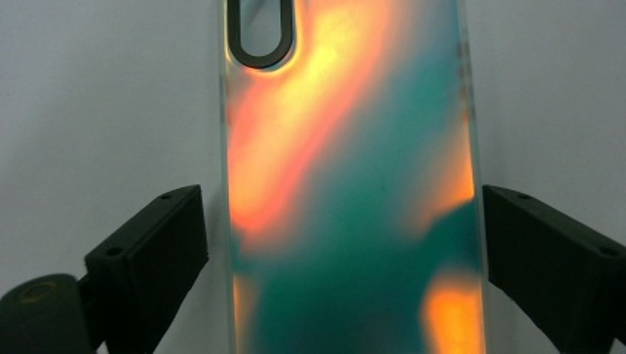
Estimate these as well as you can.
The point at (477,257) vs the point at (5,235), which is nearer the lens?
The point at (477,257).
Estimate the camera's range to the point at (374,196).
Approximately 86 mm.
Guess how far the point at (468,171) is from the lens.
Approximately 86 mm.
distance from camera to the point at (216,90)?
Approximately 109 mm.
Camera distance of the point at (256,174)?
Approximately 88 mm.
